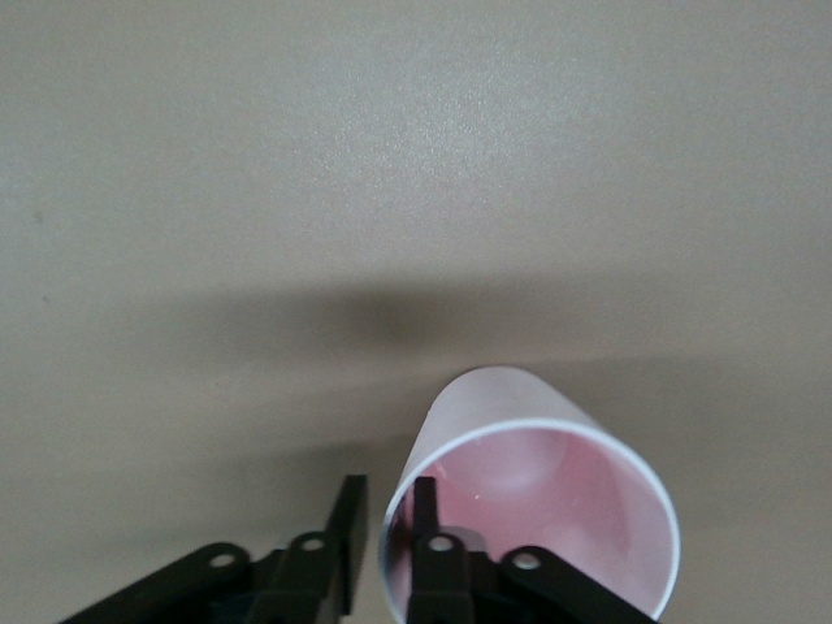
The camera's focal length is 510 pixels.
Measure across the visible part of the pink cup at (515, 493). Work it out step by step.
Actual size ≈ 7.1 cm
Edge pixels: (394, 495), (665, 491)
Size in the image = √((665 − 394)² + (495 − 491)²) = 271 px
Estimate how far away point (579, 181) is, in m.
0.188
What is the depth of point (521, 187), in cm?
18.9
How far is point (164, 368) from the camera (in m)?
0.201
